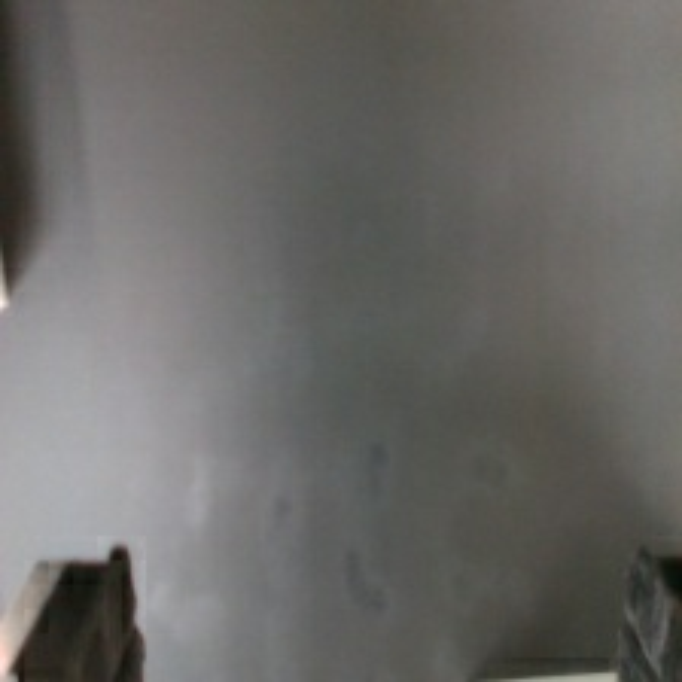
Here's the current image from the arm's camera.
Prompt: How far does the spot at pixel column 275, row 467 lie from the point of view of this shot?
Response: approximately 18 cm

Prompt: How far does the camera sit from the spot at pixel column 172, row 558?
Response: approximately 19 cm

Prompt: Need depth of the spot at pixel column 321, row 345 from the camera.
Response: approximately 17 cm

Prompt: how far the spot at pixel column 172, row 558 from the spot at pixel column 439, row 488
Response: approximately 10 cm

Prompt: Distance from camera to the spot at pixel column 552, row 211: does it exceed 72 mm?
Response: yes

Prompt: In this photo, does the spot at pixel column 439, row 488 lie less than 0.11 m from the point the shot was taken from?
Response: no

